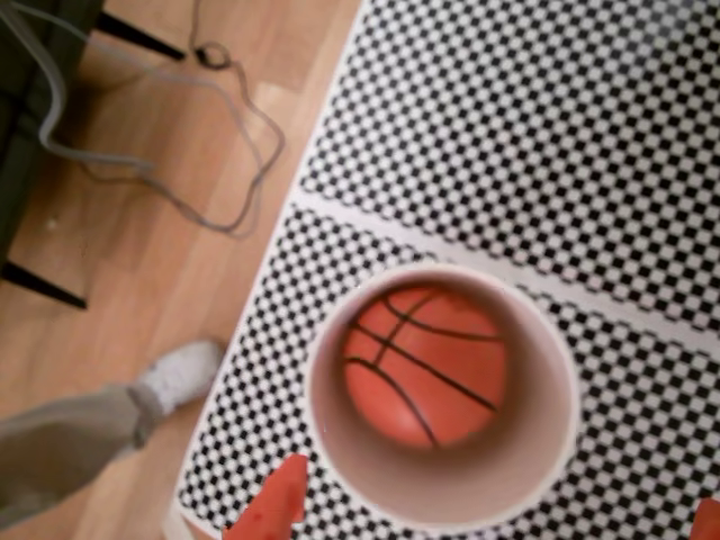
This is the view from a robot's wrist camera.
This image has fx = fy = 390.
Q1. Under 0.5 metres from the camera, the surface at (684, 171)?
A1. Yes.

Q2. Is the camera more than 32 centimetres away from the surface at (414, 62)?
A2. No.

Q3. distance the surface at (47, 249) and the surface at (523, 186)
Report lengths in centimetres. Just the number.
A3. 128.5

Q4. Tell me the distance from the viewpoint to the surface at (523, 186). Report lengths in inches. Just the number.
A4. 9.1

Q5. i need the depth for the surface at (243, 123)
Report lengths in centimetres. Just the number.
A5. 98.8

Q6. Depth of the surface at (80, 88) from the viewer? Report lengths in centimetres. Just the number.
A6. 109.2

